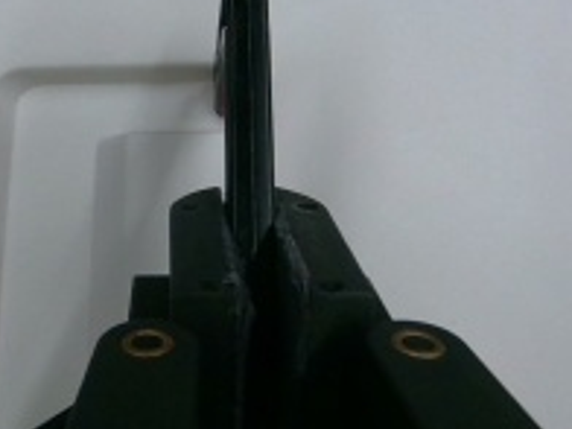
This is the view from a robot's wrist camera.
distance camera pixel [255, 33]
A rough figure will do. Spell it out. four inches
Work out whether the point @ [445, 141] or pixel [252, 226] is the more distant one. the point @ [445, 141]
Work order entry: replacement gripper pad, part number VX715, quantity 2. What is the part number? The part number is VX715.
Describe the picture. A black two-fingered gripper reaches in from the bottom toward a long, thin, dark object in front of a plain white surface with a faint rounded outline.
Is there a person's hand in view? No, none is visible.
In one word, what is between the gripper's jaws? Bar
